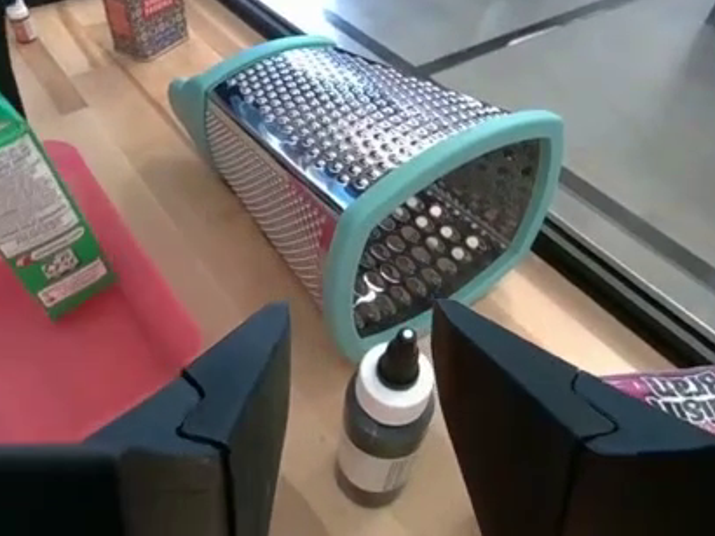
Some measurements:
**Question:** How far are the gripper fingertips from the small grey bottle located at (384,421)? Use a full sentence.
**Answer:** From the end effector fingertips to the small grey bottle located at (384,421) it is 109 mm.

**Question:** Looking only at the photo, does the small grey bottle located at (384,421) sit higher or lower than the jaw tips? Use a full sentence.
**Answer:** In the photo, the small grey bottle located at (384,421) appears lower than the jaw tips.

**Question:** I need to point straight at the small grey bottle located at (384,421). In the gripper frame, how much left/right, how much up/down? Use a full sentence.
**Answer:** In the tool frame, pointing the fingers straight at the small grey bottle located at (384,421) calls for a shift of 13 mm to the right and 80 mm down.

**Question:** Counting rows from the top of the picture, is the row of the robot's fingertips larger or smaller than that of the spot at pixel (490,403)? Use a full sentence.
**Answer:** The row number is smaller for the robot's fingertips.

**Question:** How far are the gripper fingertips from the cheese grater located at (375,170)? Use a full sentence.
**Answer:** From the end effector fingertips to the cheese grater located at (375,170) it is 152 mm.

